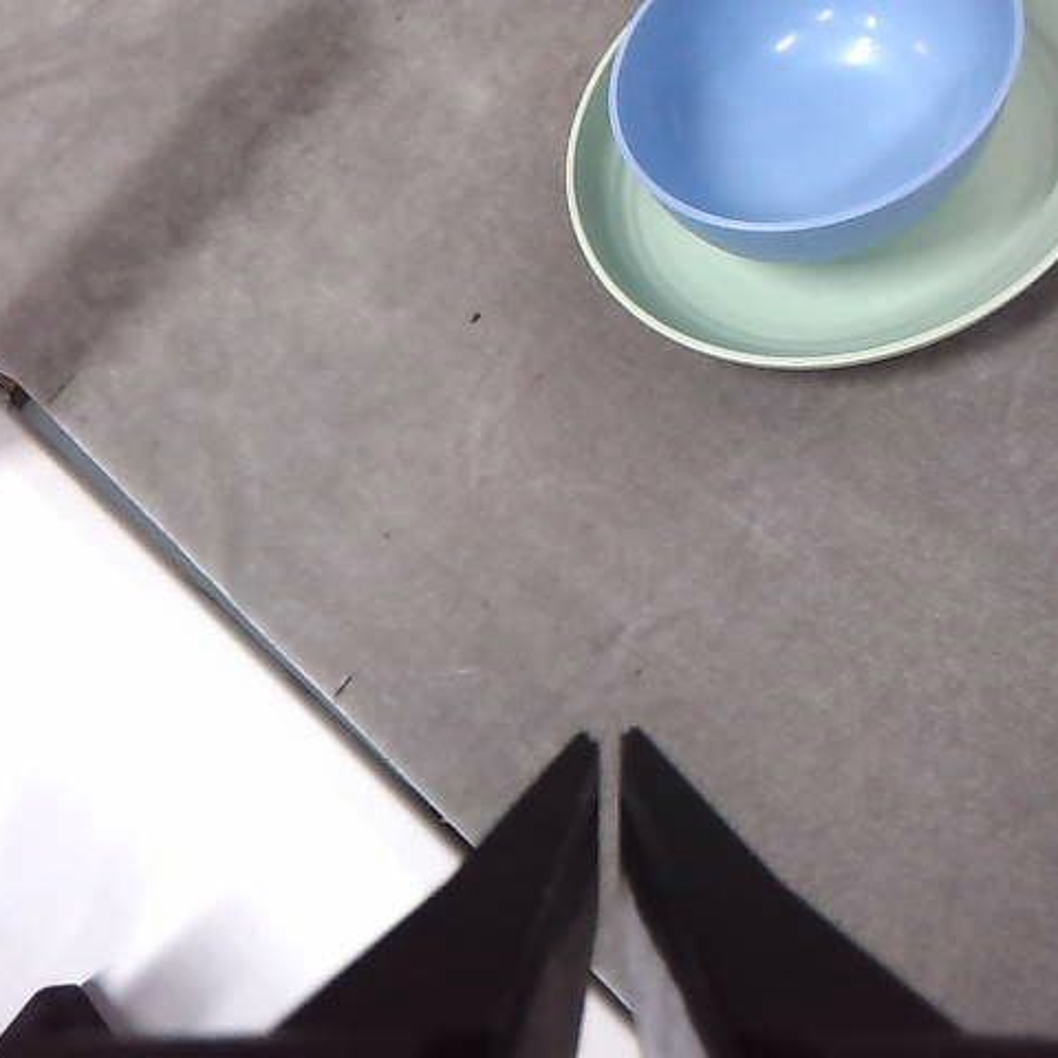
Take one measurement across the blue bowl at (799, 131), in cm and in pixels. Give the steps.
True size ~ 12.5 cm
Edge pixels: (613, 130), (988, 130)
Apparent size = 988 - 613 = 375 px
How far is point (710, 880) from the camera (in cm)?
8.5
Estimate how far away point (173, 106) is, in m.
0.508
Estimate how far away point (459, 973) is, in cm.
7.3
